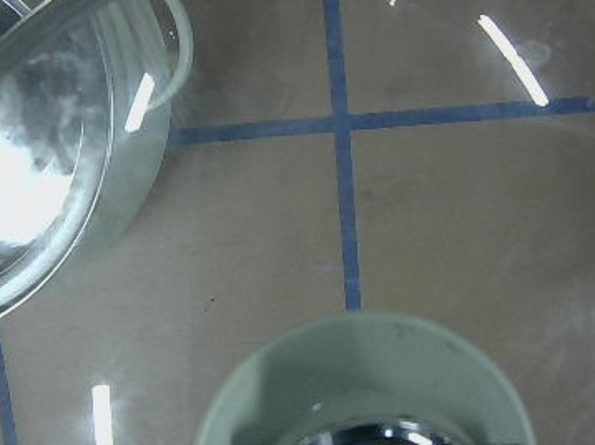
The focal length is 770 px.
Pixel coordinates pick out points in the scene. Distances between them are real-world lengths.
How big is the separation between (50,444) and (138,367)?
0.280 feet

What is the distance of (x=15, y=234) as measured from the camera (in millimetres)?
433

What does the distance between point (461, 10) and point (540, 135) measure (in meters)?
0.091

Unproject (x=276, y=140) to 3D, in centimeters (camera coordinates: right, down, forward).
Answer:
(-1.3, -5.2, 48.0)

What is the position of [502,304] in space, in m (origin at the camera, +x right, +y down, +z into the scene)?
(0.133, 0.053, 0.495)

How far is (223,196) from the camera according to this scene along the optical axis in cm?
48.9

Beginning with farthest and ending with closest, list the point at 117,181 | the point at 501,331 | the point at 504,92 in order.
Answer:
the point at 501,331 → the point at 504,92 → the point at 117,181

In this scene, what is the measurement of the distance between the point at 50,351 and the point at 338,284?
0.197m

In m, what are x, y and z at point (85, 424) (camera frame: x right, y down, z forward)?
(-0.144, 0.137, 0.531)

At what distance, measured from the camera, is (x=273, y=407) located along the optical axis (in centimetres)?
15.8

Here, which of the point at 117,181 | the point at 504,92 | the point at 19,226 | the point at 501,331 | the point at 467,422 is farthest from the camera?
the point at 501,331

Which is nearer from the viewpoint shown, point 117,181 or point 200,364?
point 117,181

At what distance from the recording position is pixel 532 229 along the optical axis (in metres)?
0.484

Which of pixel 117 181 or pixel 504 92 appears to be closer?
pixel 117 181

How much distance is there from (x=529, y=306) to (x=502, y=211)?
65 millimetres

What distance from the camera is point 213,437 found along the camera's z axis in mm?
164

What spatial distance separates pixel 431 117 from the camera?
472mm

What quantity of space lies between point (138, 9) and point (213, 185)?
0.408 feet

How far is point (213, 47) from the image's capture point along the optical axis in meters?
0.468

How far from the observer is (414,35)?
0.461 m

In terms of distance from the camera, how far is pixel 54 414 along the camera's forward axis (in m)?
0.530

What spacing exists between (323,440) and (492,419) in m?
0.038

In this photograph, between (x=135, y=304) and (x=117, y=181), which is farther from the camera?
(x=135, y=304)
